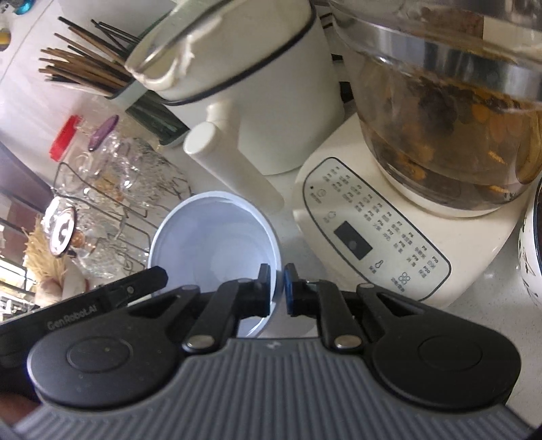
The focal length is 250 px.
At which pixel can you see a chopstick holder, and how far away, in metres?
(154, 115), 0.323 metres

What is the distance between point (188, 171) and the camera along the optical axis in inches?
13.44

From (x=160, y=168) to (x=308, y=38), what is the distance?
0.643 ft

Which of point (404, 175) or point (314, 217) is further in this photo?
point (314, 217)

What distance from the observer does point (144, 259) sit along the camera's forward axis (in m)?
0.290

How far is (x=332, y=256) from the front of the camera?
0.180 meters

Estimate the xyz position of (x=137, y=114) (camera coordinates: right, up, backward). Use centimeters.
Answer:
(-20.2, 14.1, -31.1)

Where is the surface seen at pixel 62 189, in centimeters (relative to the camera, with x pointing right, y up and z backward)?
(-27.4, 2.7, -23.7)

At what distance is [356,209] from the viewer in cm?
18.7

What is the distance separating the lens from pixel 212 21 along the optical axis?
110 millimetres

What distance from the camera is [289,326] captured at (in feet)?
0.667

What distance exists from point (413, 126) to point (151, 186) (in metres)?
0.245

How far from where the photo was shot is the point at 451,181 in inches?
4.61

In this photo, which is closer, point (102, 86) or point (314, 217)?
point (314, 217)

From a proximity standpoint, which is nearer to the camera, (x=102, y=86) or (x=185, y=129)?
(x=102, y=86)

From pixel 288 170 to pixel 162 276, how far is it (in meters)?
0.164

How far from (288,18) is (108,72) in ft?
0.908

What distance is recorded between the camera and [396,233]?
0.166 m
